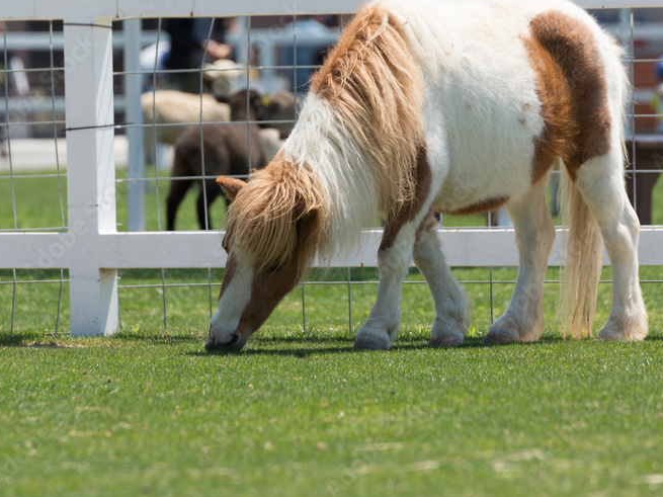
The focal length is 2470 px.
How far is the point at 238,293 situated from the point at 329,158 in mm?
573

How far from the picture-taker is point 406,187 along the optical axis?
859cm

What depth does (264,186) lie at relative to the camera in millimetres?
8179

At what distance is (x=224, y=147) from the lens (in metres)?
15.1

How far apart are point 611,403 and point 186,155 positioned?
28.1ft

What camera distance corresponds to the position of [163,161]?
34923mm

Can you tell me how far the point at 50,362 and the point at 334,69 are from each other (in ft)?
4.68

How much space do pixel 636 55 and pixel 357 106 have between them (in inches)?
1275

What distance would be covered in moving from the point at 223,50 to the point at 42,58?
1176 inches

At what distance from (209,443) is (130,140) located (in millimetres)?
10909

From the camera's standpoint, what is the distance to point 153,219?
21034mm

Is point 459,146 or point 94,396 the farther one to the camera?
point 459,146

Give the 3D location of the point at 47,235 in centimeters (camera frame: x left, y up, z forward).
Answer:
(117, 5, 1015)

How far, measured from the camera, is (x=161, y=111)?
17.4 meters

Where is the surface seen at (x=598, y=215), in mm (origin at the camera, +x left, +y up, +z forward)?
(-1033, 129, 9560)

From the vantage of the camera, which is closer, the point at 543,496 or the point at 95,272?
the point at 543,496

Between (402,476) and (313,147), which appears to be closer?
(402,476)

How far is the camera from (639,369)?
7829 millimetres

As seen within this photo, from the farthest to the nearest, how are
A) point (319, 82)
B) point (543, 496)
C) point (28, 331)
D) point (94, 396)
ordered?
point (28, 331) → point (319, 82) → point (94, 396) → point (543, 496)

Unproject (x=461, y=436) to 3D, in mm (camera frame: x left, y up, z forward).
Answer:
(-312, -454, 5950)

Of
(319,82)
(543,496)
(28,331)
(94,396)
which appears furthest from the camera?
(28,331)

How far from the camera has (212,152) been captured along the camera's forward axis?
15.0 m

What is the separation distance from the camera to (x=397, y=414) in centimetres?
652
